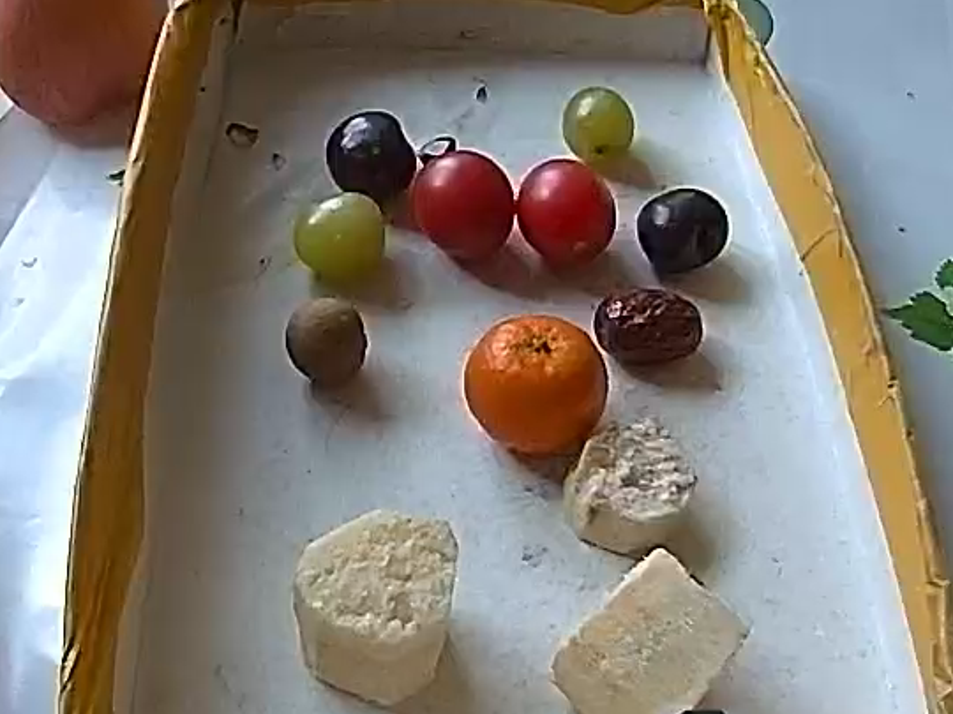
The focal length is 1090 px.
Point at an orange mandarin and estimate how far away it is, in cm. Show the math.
Pixel: (530, 383)
Edges: (485, 332), (590, 437)
Span in the image = √((590 − 485)² + (437 − 332)²) = 148 px
Real span ≈ 3.6 cm
Depth = focal length × real span / span in the image = 1090 × 3.6 / 148 = 26.5 cm
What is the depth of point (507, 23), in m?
0.363
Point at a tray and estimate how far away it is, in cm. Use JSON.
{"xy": [493, 607], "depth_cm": 25.0}
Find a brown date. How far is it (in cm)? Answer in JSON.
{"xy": [650, 325], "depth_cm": 27.8}
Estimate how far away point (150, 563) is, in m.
0.254
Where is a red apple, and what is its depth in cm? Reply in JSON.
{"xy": [71, 22], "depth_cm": 33.3}
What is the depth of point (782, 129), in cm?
30.0
